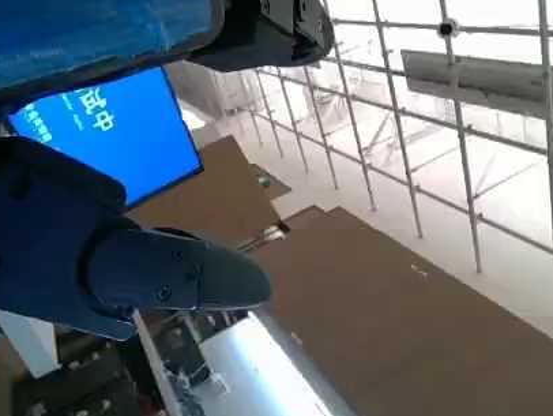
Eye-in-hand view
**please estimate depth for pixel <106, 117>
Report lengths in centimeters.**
120.4

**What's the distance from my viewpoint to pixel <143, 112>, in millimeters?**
1247

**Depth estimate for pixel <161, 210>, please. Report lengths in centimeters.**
374.3

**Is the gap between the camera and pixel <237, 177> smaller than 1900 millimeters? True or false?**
False.

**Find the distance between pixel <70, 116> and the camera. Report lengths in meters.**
1.158

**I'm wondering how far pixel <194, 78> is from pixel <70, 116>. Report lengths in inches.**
179.2

